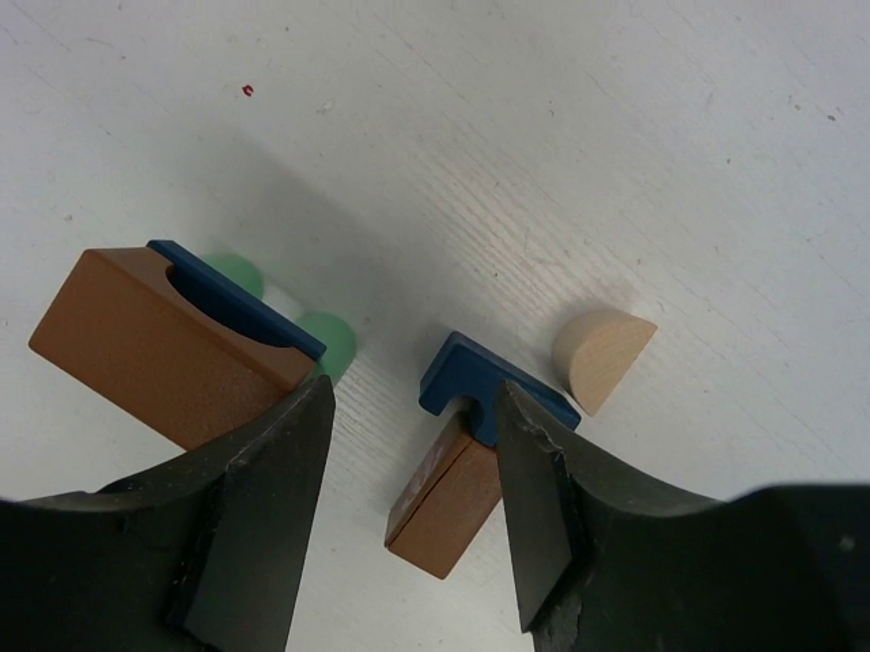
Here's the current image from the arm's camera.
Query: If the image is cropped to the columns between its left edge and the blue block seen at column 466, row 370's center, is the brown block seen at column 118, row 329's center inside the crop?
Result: yes
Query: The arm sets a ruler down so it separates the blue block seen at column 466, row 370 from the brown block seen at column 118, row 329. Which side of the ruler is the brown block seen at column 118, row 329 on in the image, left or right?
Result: left
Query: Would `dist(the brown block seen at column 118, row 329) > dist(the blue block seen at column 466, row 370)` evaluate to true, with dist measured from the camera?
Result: no
